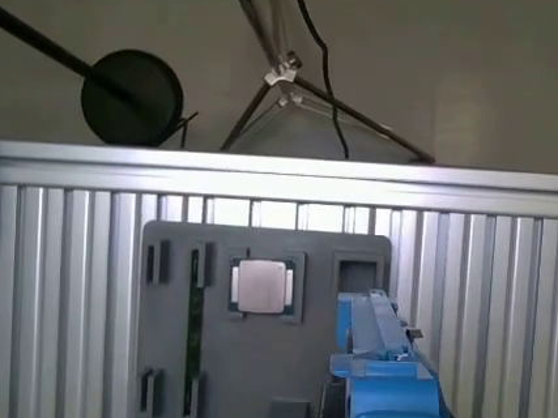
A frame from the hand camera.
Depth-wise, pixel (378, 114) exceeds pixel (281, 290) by 81.7 centimeters.
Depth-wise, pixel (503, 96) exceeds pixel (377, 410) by 109.6 centimeters.
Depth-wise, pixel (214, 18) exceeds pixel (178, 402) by 87.6 centimeters.
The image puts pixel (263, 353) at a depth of 42.4 centimeters.
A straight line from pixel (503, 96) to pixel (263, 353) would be 103.6 centimeters long.
